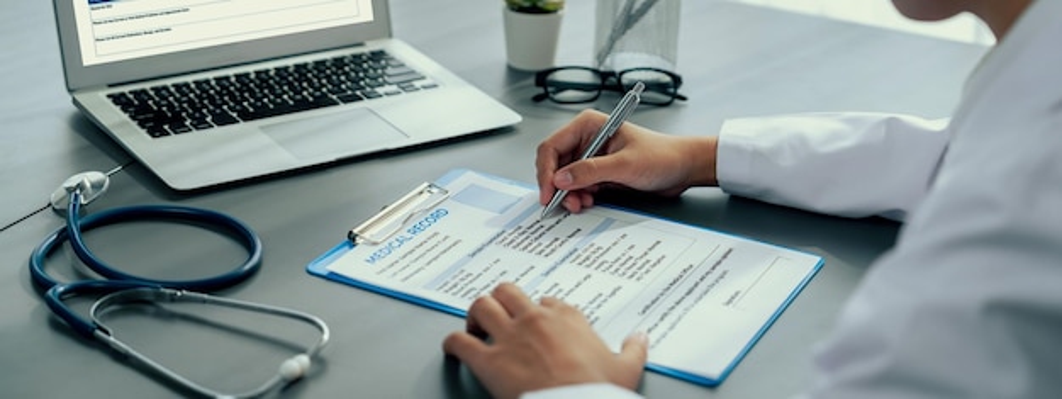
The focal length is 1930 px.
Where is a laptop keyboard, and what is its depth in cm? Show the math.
Position in the image: (267, 94)
Edges: (114, 104), (430, 80)
Size in the image = sqrt((430 - 114)^2 + (104 - 80)^2) = 317 px
Real size ≈ 25.6 cm
Depth = focal length * real size / size in the image = 1930 * 25.6 / 317 = 155.9 cm
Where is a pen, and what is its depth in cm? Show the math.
Position in the image: (603, 136)
Edges: (540, 219), (642, 84)
Size in the image = sqrt((642 - 540)^2 + (219 - 84)^2) = 169 px
Real size ≈ 12.6 cm
Depth = focal length * real size / size in the image = 1930 * 12.6 / 169 = 143.9 cm
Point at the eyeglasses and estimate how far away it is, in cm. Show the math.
Position in the image: (606, 80)
Edges: (535, 84), (681, 85)
Size in the image = sqrt((681 - 535)^2 + (85 - 84)^2) = 146 px
Real size ≈ 12.4 cm
Depth = focal length * real size / size in the image = 1930 * 12.4 / 146 = 163.9 cm
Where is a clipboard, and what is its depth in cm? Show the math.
Position in the image: (587, 236)
Edges: (353, 231), (786, 303)
Size in the image = sqrt((786 - 353)^2 + (303 - 231)^2) = 439 px
Real size ≈ 30.0 cm
Depth = focal length * real size / size in the image = 1930 * 30.0 / 439 = 131.9 cm
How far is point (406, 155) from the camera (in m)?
1.502
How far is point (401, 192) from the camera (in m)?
1.435
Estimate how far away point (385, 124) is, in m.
1.531
